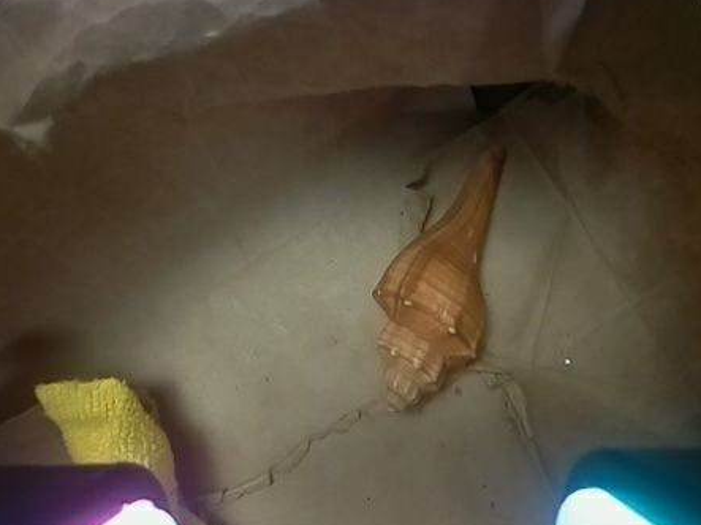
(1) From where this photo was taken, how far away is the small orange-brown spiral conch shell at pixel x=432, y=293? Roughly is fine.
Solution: Around 14 centimeters.
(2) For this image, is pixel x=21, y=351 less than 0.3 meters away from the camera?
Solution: yes
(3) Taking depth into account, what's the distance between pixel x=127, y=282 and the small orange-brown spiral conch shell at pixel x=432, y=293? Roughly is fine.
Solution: That's roughly 10 centimeters.
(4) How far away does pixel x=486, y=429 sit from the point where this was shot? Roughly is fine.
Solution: 16 centimeters, roughly.
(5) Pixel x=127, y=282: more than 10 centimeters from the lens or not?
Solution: yes
